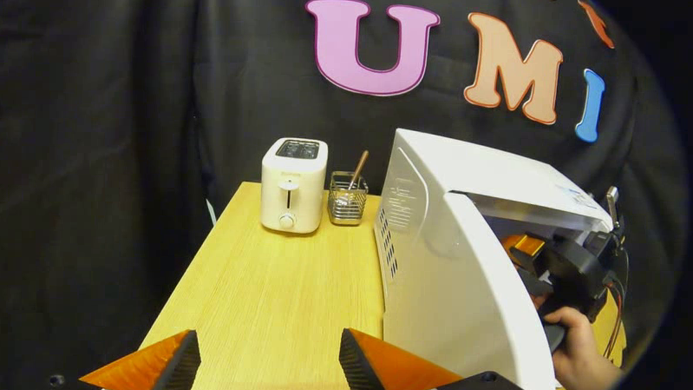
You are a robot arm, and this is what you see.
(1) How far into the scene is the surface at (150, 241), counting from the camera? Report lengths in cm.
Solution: ~45.8 cm.
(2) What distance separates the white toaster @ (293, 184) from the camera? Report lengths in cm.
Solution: ~48.8 cm.
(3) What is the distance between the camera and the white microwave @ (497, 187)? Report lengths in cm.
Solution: ~30.2 cm.
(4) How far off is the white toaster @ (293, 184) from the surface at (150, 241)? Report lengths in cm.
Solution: ~33.2 cm.
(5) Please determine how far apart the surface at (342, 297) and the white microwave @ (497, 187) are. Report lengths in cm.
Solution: ~29.1 cm.
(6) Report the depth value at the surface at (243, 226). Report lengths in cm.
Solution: ~53.1 cm.
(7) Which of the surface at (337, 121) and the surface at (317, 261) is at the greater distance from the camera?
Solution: The surface at (337, 121).
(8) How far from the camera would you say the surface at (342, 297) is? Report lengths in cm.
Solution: ~41.2 cm.
